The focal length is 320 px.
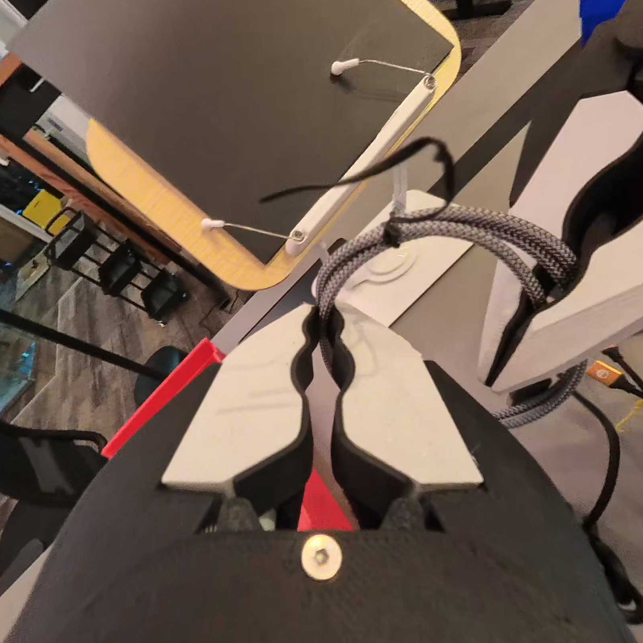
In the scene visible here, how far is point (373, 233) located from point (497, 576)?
3.37 inches

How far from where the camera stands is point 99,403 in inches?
84.14

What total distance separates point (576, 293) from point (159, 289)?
2.523 m

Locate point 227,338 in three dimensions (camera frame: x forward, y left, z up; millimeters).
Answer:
(579, 169, -33)

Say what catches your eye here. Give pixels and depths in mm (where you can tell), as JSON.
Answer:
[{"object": "stand", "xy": [231, 95], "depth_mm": 319}, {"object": "orange plug", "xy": [605, 373], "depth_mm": 252}, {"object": "black tie", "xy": [391, 234]}, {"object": "grey braided usb-c cable", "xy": [459, 223]}]

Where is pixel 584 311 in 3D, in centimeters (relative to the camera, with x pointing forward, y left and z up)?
(8.9, -7.3, 0.2)

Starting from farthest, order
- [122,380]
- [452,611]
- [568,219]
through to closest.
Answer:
[122,380], [568,219], [452,611]

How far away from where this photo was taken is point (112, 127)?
0.313 m

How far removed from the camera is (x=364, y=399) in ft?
0.265

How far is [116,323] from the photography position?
259.8 centimetres

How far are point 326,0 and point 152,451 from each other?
0.426 m

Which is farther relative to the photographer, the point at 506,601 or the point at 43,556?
the point at 43,556

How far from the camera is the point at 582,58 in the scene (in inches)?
4.68

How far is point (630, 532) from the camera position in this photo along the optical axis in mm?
226

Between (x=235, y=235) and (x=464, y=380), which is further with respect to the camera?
(x=464, y=380)

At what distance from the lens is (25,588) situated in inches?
24.07

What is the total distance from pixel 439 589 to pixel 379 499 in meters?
0.024

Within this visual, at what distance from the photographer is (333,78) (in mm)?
322
